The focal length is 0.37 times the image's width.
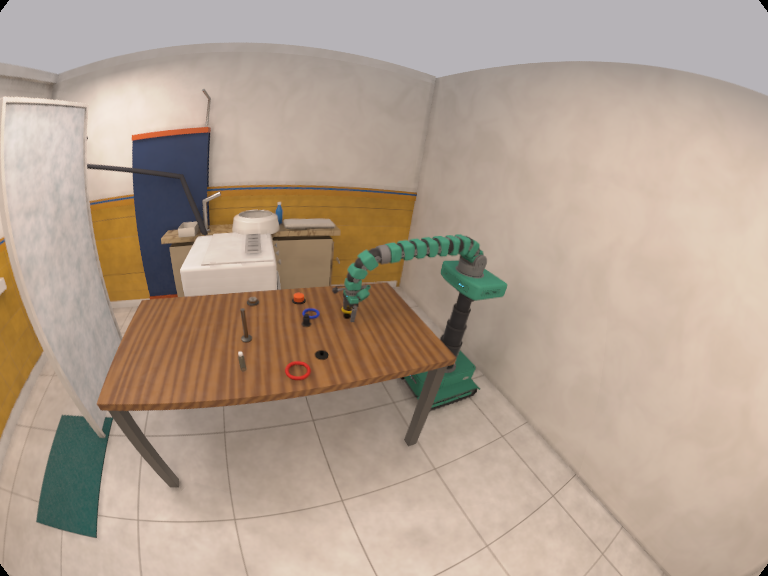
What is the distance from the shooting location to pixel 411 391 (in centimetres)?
202.1

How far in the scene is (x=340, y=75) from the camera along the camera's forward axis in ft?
7.140

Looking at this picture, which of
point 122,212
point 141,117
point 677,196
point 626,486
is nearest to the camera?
point 677,196

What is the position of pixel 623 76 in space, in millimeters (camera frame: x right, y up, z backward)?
(1407, 1242, -907)

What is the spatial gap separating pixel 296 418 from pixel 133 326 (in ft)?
3.812

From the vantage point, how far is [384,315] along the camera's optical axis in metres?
1.549

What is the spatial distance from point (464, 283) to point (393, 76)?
90.48 inches

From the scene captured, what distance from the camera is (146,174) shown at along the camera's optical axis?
169.8 cm

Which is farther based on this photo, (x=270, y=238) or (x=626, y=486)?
(x=270, y=238)

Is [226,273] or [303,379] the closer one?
[303,379]

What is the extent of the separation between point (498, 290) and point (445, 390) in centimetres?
84.6

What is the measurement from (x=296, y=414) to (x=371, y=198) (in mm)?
2230

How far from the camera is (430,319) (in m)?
3.067

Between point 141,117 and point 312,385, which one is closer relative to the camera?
point 312,385

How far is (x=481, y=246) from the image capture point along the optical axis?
2.295 m

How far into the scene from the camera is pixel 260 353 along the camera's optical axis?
1.122 m

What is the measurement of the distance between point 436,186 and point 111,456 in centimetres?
357.6

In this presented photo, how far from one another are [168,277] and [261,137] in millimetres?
1641

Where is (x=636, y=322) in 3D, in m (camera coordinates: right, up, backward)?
(1.406, -0.192, -1.141)

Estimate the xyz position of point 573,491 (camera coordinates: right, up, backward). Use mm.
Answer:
(1286, -1381, -1278)

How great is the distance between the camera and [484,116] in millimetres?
2033

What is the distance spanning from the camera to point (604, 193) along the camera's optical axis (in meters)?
1.258

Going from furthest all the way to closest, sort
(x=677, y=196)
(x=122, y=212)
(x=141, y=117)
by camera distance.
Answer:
(x=122, y=212)
(x=141, y=117)
(x=677, y=196)
